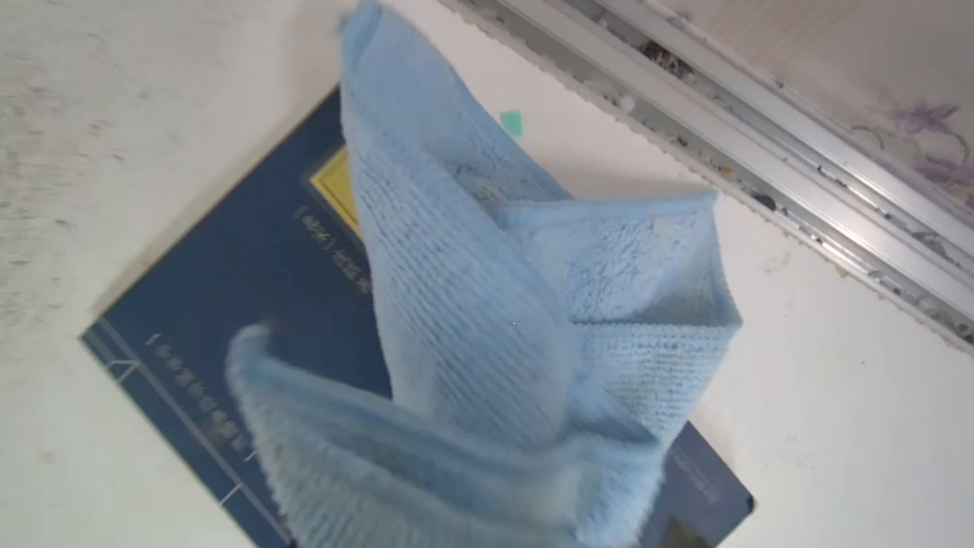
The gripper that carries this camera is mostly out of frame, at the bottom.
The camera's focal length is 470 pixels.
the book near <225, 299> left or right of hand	Left
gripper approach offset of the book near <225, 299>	7.1 cm
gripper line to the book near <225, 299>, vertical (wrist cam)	Up 1.5 cm
